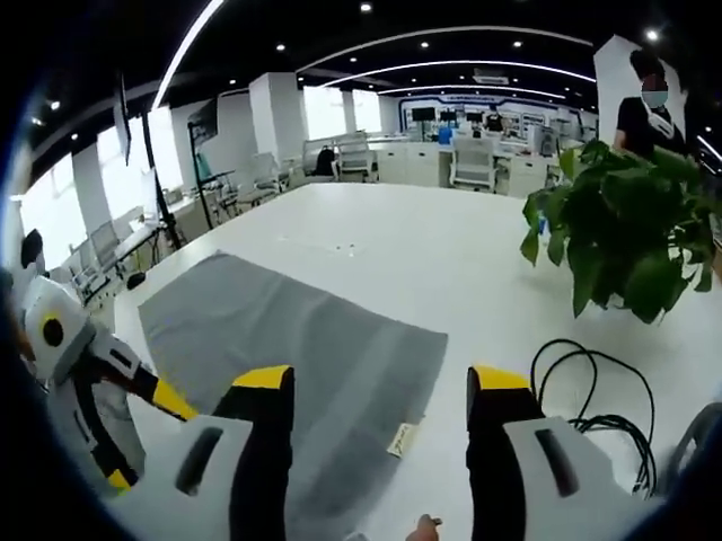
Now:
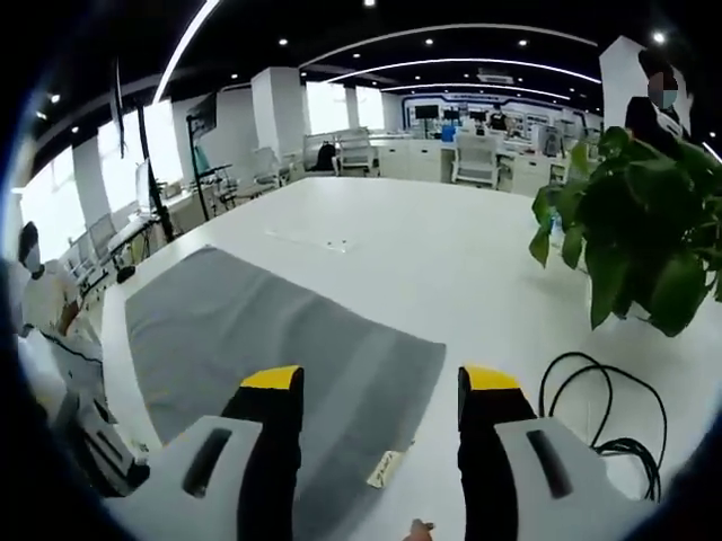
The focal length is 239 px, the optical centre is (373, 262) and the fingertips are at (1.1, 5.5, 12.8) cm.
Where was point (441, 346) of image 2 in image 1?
[443, 336]
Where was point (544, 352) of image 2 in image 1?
[534, 339]
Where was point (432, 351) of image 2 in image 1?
[435, 340]
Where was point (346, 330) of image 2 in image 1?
[360, 325]
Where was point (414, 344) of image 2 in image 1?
[420, 334]
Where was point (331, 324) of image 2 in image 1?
[346, 320]
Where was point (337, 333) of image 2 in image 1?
[352, 327]
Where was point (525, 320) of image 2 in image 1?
[516, 313]
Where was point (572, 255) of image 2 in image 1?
[556, 254]
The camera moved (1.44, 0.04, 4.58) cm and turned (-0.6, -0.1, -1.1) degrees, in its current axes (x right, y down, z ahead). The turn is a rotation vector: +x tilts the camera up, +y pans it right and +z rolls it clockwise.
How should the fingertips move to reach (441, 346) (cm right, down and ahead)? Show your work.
Match in image 1: (443, 336)
Lens distortion: too large to triangulate
Estimated depth ≈ 26.9 cm
Right of the camera ≈ 8.3 cm
Down from the camera ≈ 10.2 cm
From the fingertips = (right, down, depth) − fingertips = (8.3, 10.2, 26.9) − (1.1, 5.5, 12.8) = (7.2, 4.7, 14.1) cm
If I closed now, would that point be between the fingertips? no
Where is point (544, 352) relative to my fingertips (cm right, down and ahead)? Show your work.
Match in image 1: (534, 339)
Lens distortion: too large to triangulate
Estimated depth ≈ 23.0 cm
Right of the camera ≈ 21.7 cm
Down from the camera ≈ 11.5 cm
From the fingertips = (right, down, depth) − fingertips = (21.7, 11.5, 23.0) − (1.1, 5.5, 12.8) = (20.6, 6.0, 10.2) cm
If I closed now, would that point be between the fingertips? no
